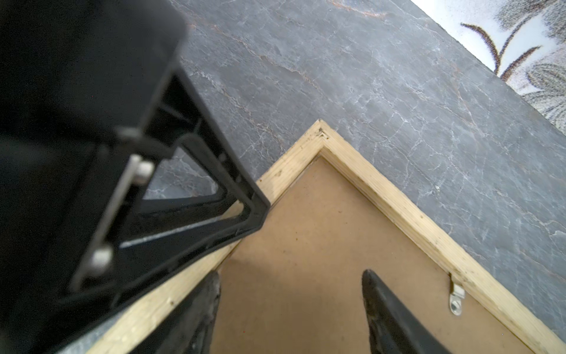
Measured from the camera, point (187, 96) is 48 millimeters away.
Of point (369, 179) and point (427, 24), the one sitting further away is point (427, 24).
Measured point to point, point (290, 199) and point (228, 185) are 54 millimeters apart.
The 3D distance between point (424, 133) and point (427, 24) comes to 163 millimeters.
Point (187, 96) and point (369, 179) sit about 112 millimeters from each other.
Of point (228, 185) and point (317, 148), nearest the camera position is point (228, 185).
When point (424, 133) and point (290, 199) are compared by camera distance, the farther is point (424, 133).
